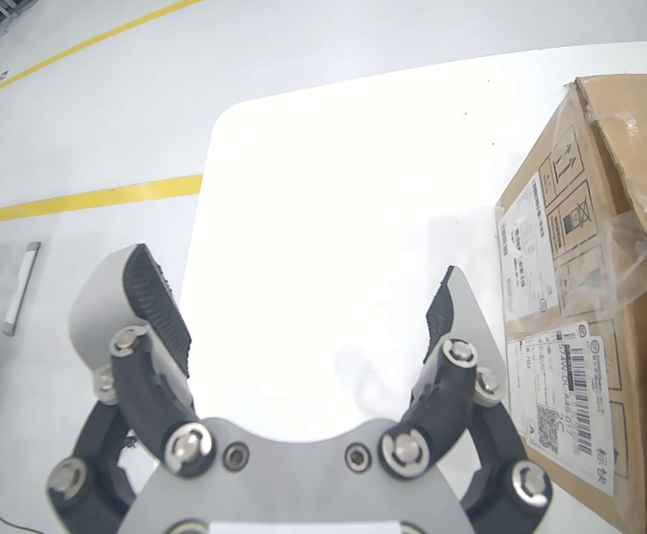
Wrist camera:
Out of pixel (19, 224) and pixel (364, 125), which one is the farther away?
Pixel (19, 224)
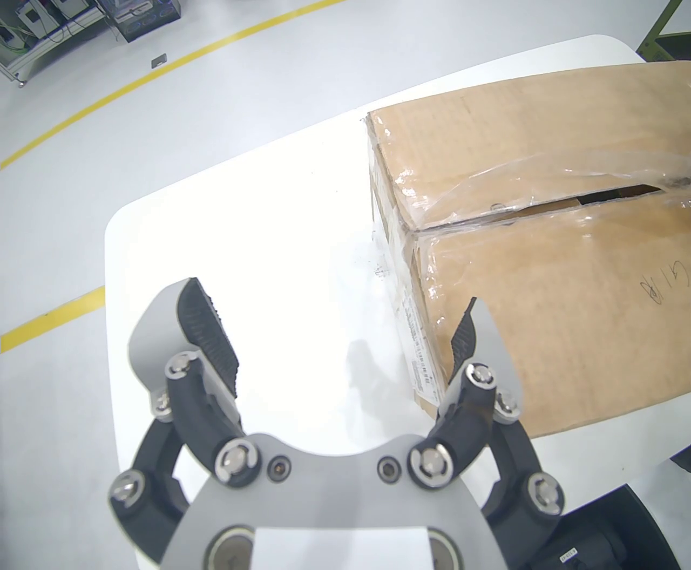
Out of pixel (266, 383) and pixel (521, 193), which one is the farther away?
Pixel (266, 383)
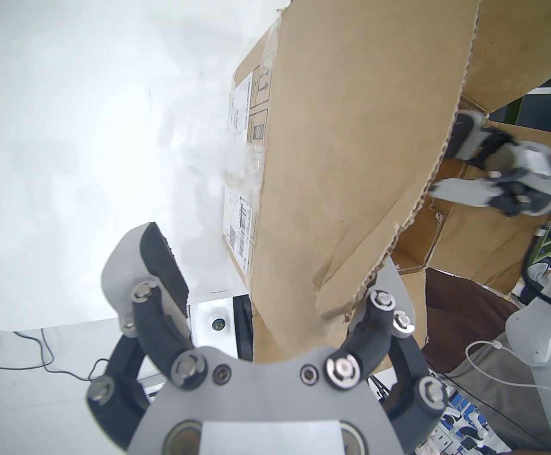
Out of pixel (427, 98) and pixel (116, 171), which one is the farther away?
Pixel (116, 171)
